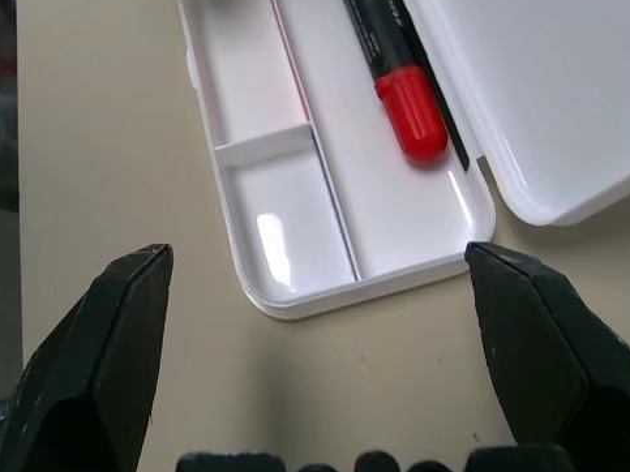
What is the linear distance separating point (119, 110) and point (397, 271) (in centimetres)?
12.9

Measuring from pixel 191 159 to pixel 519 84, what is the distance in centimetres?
11.7

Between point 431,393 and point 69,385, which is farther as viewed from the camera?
point 431,393

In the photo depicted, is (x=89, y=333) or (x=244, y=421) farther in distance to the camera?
(x=244, y=421)

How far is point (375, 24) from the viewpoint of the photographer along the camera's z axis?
7.56 inches

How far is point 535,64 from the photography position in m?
0.157

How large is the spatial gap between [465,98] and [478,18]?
0.086ft

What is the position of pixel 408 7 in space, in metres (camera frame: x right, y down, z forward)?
(0.035, -0.086, 0.195)

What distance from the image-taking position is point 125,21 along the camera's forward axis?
220 millimetres

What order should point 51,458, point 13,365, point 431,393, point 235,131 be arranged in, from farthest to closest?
point 13,365
point 235,131
point 431,393
point 51,458

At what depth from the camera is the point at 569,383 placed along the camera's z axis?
8.2 cm

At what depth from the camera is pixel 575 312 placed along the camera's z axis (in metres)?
0.091

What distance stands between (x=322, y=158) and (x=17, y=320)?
99.5 centimetres

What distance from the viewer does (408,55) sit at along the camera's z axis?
186mm

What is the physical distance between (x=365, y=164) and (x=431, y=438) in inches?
3.64

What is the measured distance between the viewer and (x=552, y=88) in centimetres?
15.2

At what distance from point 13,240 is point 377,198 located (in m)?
1.057

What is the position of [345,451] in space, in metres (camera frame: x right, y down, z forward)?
(0.009, 0.066, 0.158)

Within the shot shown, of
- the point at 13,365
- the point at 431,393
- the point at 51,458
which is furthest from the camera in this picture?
the point at 13,365

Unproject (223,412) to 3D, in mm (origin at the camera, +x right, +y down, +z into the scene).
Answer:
(-29, 57, 164)

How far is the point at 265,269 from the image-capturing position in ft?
0.575

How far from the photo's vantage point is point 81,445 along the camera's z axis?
76 mm

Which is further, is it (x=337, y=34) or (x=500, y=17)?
(x=337, y=34)
